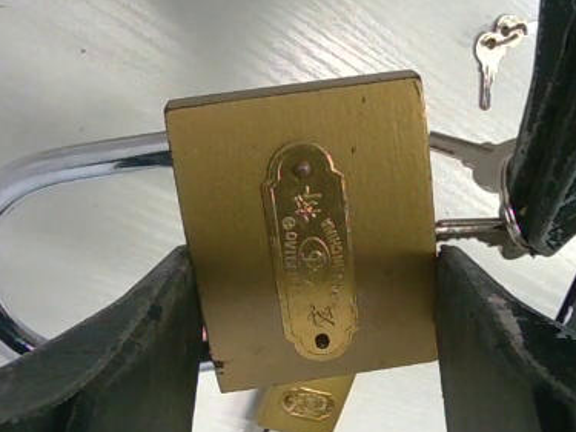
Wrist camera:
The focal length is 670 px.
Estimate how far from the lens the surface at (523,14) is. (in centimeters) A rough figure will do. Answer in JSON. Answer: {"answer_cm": 30}
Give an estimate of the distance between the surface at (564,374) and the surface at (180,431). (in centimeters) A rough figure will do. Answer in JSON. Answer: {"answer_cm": 7}
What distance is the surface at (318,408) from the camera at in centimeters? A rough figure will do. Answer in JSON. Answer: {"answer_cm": 29}
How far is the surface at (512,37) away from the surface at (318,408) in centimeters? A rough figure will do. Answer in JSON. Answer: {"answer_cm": 19}
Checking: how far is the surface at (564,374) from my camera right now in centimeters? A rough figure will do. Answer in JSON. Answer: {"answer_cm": 8}
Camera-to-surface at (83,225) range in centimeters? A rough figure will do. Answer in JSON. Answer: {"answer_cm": 24}
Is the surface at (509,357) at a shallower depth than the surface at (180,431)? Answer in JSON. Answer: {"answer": true}
